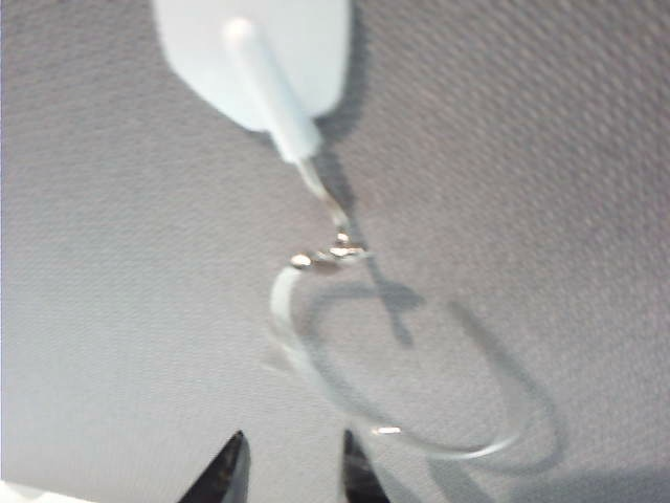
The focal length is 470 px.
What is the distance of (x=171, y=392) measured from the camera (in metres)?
0.168

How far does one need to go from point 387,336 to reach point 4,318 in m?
0.137

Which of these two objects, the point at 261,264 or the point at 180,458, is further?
the point at 180,458

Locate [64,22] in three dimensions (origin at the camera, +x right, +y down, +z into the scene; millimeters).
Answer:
(-50, -41, 86)

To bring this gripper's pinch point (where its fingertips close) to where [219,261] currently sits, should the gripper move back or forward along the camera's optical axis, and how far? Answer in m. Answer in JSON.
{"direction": "forward", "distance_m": 0.021}

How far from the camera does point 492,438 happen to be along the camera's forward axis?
131 mm

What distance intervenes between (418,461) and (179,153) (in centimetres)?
11.6

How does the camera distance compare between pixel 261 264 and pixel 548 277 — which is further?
pixel 261 264

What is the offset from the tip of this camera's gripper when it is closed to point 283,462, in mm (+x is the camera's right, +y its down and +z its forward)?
(-13, 42, 83)

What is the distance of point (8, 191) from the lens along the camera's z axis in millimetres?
121

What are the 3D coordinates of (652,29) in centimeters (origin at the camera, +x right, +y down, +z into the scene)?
(4.1, -2.9, 6.2)

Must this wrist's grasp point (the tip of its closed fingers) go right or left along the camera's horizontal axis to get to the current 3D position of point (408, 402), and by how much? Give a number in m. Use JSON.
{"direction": "right", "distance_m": 0.028}

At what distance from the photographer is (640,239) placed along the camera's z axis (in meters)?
0.081

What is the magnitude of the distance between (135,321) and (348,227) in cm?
8.3

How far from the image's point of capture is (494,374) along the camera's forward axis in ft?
0.374

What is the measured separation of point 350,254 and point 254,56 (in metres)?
0.045

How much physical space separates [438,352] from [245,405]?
7.5cm

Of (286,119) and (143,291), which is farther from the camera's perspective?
(143,291)

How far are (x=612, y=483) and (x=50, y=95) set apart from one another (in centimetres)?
16.4

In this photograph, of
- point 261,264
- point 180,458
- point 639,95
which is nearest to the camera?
point 639,95

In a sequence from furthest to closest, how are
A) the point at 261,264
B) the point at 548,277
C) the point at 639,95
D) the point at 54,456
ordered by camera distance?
the point at 54,456 > the point at 261,264 > the point at 548,277 > the point at 639,95

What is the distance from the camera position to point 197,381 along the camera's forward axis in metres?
0.159

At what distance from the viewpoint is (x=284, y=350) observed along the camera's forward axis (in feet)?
0.434

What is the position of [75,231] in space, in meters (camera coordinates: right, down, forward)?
(-0.069, -0.005, 0.124)

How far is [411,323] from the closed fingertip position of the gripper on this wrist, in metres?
0.036

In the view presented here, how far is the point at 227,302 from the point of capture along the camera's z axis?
0.414ft

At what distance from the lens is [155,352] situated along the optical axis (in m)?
0.154
